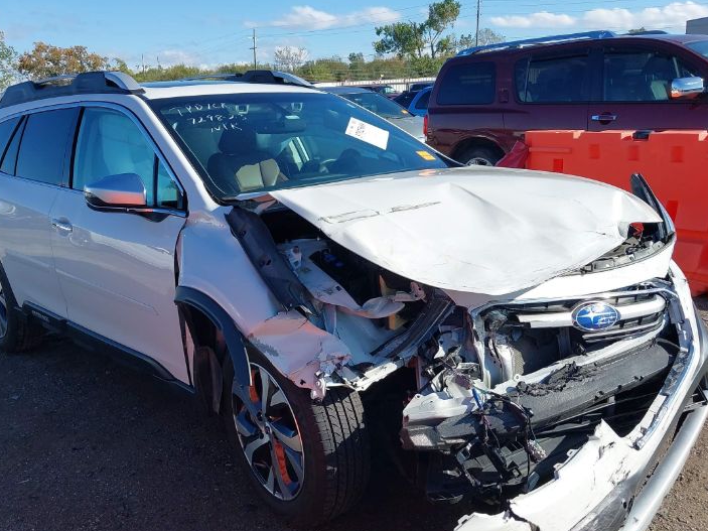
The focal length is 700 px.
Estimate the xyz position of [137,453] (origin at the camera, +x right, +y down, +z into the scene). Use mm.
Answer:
(-1149, 1000, 3691)

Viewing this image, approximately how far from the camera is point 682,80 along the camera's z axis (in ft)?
22.2

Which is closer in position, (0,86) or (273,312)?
(273,312)

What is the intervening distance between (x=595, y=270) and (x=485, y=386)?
2.17ft

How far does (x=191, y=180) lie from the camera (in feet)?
10.6

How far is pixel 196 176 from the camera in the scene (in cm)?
326

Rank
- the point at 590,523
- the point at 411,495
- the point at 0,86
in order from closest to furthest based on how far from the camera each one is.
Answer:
the point at 590,523
the point at 411,495
the point at 0,86

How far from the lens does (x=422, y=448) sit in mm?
2261

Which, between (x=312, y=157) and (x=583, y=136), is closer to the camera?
(x=312, y=157)

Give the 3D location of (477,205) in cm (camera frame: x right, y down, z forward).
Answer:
(52, -25, 297)

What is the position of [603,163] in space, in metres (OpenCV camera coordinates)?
(2.15, -0.87, 6.15)

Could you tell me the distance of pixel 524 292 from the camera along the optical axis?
8.23 ft

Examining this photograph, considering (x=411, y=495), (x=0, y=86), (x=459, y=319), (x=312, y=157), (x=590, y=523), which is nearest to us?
(x=590, y=523)

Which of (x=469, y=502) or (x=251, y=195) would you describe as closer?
(x=469, y=502)

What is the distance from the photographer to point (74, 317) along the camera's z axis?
414 centimetres

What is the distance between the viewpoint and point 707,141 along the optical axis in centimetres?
543

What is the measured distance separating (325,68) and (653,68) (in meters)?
54.0

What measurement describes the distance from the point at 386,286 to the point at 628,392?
1.00 meters

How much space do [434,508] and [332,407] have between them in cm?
85

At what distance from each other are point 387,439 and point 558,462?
68 centimetres

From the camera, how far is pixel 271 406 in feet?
9.29

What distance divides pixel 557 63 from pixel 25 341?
6417mm

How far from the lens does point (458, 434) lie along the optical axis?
2257 mm
